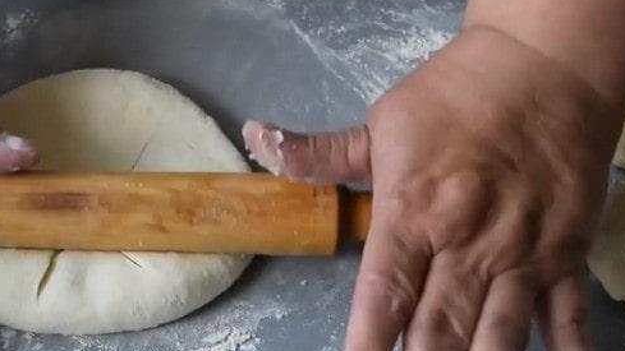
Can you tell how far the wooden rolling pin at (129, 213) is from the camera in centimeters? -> 68.0 centimeters.
